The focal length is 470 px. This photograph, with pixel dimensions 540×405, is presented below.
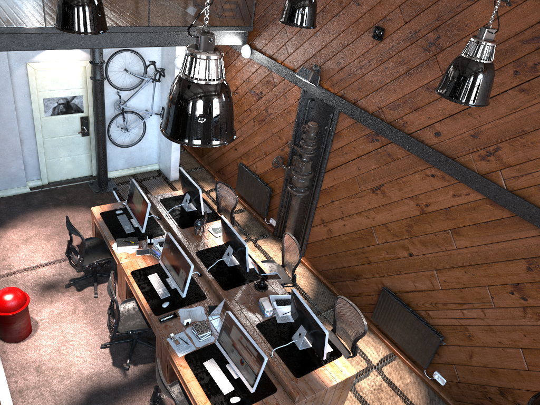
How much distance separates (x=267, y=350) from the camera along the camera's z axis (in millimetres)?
5289

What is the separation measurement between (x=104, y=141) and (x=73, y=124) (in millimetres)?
653

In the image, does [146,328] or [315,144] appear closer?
[146,328]

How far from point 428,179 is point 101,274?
4.67 m

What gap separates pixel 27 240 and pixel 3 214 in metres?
0.82

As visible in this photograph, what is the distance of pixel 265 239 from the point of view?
8224mm

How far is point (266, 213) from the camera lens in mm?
8395

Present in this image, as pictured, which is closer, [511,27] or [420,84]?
[511,27]

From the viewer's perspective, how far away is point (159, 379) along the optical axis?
14.6 ft

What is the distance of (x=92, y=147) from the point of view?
874 centimetres

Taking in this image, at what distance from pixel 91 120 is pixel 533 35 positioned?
702cm

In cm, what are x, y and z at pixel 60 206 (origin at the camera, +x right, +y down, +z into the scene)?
(-363, 8, 810)

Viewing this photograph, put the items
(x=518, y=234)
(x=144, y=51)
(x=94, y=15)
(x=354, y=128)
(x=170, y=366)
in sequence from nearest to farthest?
(x=94, y=15) < (x=518, y=234) < (x=170, y=366) < (x=354, y=128) < (x=144, y=51)

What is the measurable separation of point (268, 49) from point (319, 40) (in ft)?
4.02

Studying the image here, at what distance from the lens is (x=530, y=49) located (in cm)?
431

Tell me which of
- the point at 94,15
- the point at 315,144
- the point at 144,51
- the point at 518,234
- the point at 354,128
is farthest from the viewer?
the point at 144,51

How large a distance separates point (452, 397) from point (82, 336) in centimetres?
475

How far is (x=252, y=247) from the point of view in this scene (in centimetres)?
801

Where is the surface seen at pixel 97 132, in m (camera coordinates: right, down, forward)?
(-3.00, -1.22, 8.13)

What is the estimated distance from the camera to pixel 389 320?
6.41 m

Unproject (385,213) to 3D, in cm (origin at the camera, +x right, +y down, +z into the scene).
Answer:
(152, 14, 617)

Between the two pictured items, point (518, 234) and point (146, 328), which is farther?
point (146, 328)

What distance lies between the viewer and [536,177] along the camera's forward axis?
14.8 feet
